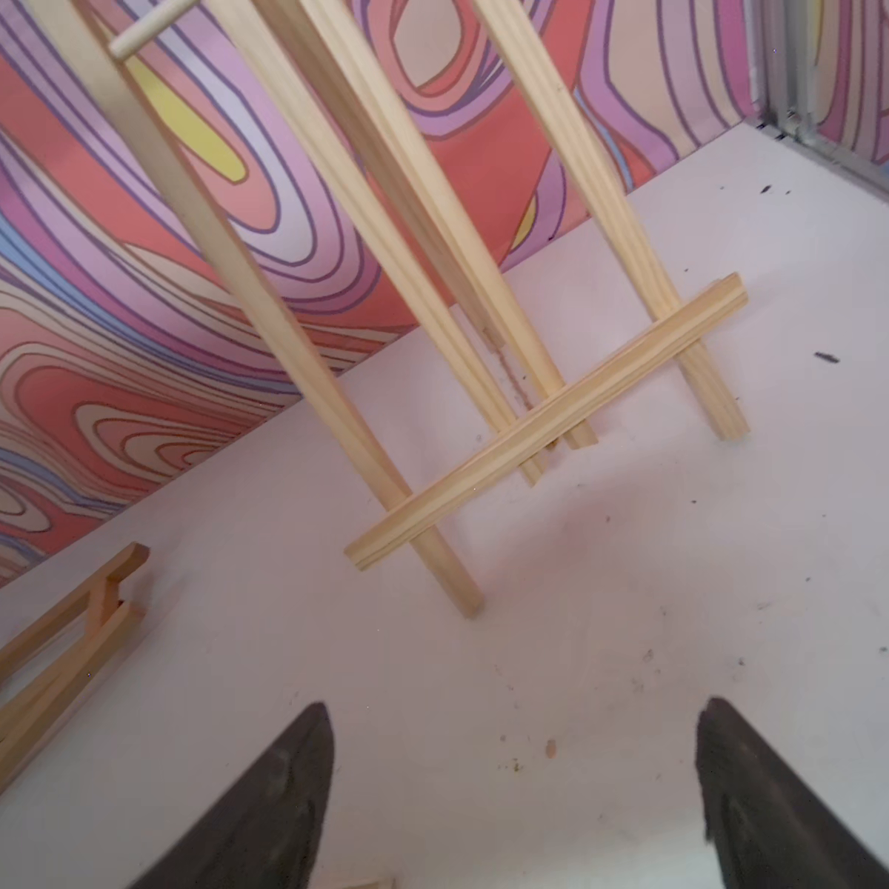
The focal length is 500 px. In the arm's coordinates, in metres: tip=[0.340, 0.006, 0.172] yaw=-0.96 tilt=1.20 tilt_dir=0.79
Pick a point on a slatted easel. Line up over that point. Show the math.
Slatted easel: at (304, 44)
Where the gripper would land: (684, 821)
Offset right in the picture ~ -0.060 m
Offset up in the picture ~ 0.221 m
Picture right, in the arm's axes = (cos(yaw), sin(yaw)) = (cos(-0.96), sin(-0.96)) = (0.574, -0.819)
Picture up, in the arm's axes = (-sin(yaw), cos(yaw)) = (0.819, 0.574)
Move = offset right * picture right + offset up * picture up = -0.060 * (0.574, -0.819) + 0.221 * (0.819, 0.574) = (0.147, 0.176) m
Target = tip + move = (0.340, 0.006) + (0.147, 0.176) = (0.487, 0.182) m
Distance to move = sqrt(0.147**2 + 0.176**2) = 0.229 m
Already lined up (within 0.02 m)? 0.229 >= 0.02, so no
